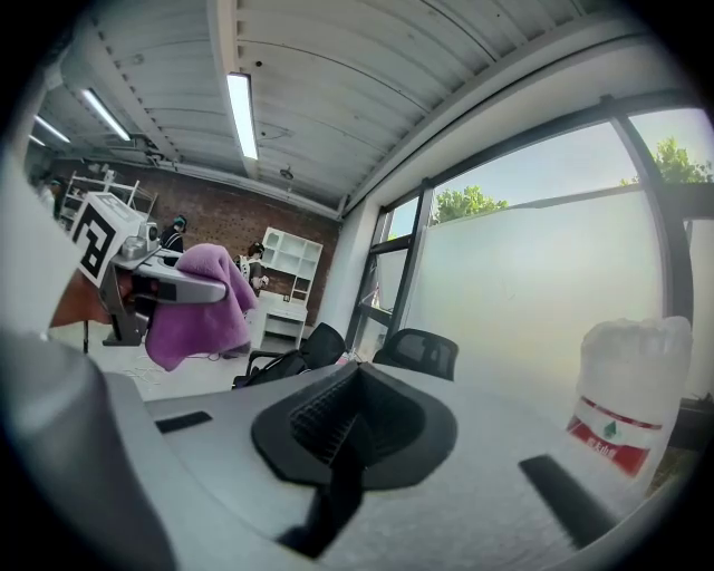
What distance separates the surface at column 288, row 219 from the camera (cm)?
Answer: 292.4 centimetres
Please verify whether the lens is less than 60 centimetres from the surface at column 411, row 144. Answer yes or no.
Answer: no
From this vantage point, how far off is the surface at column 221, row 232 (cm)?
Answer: 248.6 centimetres
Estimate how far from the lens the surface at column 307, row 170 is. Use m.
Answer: 2.284 metres
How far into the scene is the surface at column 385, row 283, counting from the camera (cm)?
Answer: 211.2 centimetres
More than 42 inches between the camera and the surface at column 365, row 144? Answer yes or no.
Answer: yes
